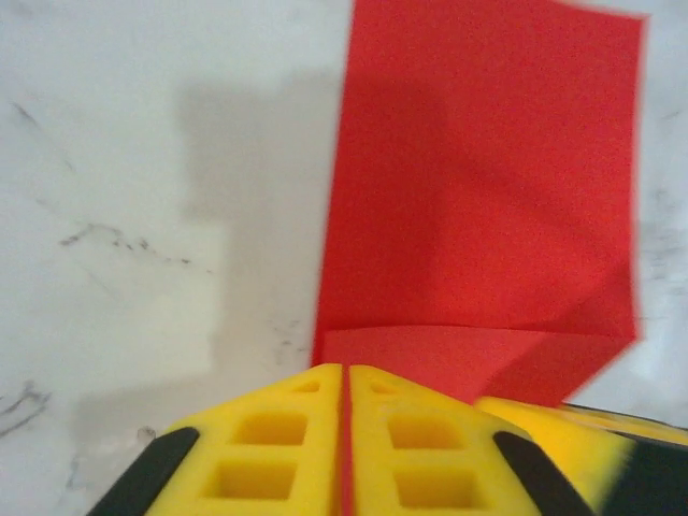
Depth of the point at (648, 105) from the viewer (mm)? It's roughly 178 mm from the lens.
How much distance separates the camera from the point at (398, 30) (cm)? 10.8 cm from the camera.
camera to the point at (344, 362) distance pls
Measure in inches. Roughly 4.7 in from the viewpoint.
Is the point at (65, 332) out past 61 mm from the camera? yes
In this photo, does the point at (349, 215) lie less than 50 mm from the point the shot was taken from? no
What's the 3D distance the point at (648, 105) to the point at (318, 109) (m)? I get 0.159 m.
